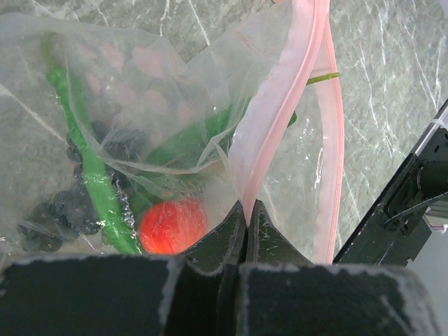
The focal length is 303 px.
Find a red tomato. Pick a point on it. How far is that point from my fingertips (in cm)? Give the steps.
Where the fingertips would meet: pixel (252, 205), depth ~ 14.9 cm
Red tomato: pixel (172, 224), depth ~ 26.0 cm
Ahead = object depth - fingertip depth = 26.0 - 14.9 = 11.1 cm
Right of the fingertips ~ -7.4 cm
Down from the fingertips ~ 2.9 cm
Total distance = sqrt(ahead**2 + right**2 + down**2) = sqrt(11.1**2 + (-7.4)**2 + 2.9**2) = 13.7 cm
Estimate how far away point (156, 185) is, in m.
0.298
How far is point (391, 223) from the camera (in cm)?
47.7
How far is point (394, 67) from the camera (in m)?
0.495
